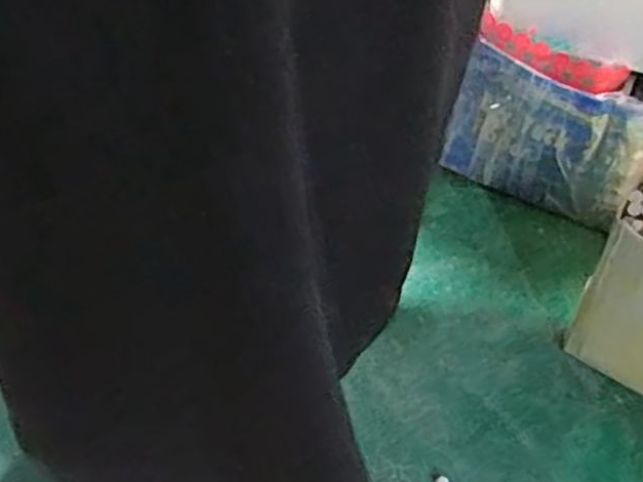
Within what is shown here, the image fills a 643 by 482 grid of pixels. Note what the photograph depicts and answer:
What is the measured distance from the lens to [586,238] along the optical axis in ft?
1.843

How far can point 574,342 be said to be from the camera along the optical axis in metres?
0.460

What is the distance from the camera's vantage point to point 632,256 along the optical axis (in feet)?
1.275

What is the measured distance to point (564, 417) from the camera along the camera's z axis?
0.444 metres

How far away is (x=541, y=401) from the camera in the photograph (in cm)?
45.6

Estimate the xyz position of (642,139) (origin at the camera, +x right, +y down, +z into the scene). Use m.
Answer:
(0.231, -0.072, 0.485)

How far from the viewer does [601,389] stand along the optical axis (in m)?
0.455

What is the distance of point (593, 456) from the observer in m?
0.422

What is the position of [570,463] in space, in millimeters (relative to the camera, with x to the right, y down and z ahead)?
(158, 140, 420)

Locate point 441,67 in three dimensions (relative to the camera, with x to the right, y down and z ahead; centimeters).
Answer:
(2.4, -3.4, 13.5)

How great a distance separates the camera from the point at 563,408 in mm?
448

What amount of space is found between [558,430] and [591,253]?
18.0cm

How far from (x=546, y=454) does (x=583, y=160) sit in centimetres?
22.9

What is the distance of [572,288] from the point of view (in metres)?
0.523
